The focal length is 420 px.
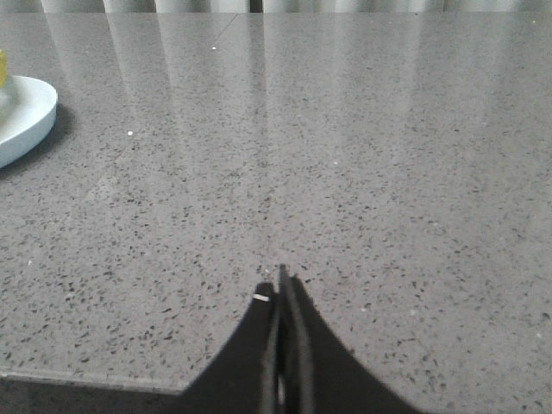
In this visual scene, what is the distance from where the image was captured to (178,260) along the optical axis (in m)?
0.207

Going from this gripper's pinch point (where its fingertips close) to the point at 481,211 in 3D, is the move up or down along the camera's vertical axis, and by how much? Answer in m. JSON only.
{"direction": "up", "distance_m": 0.024}

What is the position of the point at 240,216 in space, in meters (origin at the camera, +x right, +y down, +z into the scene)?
(-0.018, 0.011, 0.234)

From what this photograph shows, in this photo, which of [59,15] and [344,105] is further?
[59,15]

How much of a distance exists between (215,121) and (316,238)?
162mm

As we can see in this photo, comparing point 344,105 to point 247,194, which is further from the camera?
point 344,105

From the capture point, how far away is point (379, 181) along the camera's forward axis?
0.260 m

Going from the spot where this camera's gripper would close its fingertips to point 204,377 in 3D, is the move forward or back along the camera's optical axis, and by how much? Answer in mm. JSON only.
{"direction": "back", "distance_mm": 45}

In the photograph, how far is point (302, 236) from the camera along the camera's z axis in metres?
0.219

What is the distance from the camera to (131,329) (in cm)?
17.4

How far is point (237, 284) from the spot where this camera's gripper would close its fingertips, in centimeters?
7.9

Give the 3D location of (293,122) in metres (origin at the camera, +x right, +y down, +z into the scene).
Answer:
(0.016, -0.058, 0.334)

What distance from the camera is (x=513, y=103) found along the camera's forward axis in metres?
0.353

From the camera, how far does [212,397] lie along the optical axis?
0.214 ft

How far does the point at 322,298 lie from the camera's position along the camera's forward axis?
0.184 m

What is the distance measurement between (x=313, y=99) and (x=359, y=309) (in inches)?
9.19

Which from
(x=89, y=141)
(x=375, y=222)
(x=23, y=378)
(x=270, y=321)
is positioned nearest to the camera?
(x=270, y=321)

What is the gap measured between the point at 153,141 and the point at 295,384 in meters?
0.268

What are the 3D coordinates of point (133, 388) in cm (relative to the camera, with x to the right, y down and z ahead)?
(-5.0, 6.8, 15.2)

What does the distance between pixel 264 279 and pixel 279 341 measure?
108 mm

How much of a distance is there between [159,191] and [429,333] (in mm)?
168

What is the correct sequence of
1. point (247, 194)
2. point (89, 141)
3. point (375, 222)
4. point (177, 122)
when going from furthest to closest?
point (177, 122) > point (89, 141) > point (247, 194) > point (375, 222)

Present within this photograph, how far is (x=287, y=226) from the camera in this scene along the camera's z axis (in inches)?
8.91

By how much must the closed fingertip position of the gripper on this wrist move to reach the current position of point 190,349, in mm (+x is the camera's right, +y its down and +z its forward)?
(-35, 27, 48)

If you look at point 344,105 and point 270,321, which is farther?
point 344,105

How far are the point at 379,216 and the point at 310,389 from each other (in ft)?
0.571

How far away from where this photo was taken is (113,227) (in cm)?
22.9
